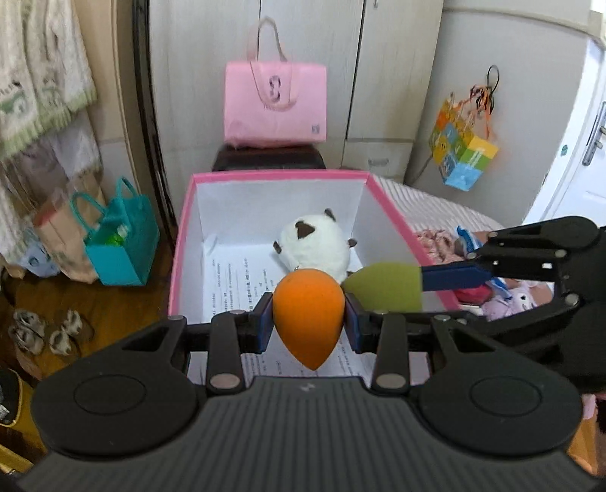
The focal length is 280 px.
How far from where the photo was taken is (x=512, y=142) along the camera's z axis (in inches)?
25.52

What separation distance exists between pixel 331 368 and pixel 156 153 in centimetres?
96.0

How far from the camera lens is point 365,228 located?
34.0 cm

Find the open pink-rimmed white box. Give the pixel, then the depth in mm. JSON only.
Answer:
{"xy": [265, 176], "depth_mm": 302}

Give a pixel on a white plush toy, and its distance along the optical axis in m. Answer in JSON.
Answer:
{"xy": [313, 248], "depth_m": 0.290}

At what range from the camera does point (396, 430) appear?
4.4cm

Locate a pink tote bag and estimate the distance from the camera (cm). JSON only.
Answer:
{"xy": [275, 106], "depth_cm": 79.0}

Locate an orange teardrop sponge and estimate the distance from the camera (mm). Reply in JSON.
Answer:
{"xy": [309, 310], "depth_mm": 124}

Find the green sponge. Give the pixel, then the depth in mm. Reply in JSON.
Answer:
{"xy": [384, 288], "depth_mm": 159}

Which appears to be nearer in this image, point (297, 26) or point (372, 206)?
point (372, 206)

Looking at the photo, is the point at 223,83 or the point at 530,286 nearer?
the point at 530,286

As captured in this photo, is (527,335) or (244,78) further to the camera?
(244,78)

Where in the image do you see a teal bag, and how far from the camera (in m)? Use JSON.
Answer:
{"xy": [121, 242], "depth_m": 0.723}

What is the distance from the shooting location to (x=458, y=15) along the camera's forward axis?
73.0cm

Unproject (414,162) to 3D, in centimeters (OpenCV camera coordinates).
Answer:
(50.2, -33.0, 121.4)

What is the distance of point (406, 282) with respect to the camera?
156 millimetres

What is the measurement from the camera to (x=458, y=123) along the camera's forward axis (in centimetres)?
75.5

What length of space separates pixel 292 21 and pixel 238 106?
1.125 feet

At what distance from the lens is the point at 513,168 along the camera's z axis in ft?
2.172

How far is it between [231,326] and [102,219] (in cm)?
101.6

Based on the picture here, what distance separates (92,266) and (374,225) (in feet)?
3.298

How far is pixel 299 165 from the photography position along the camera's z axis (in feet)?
2.798

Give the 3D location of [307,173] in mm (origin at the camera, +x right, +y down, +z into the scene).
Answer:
(2, -66, 309)
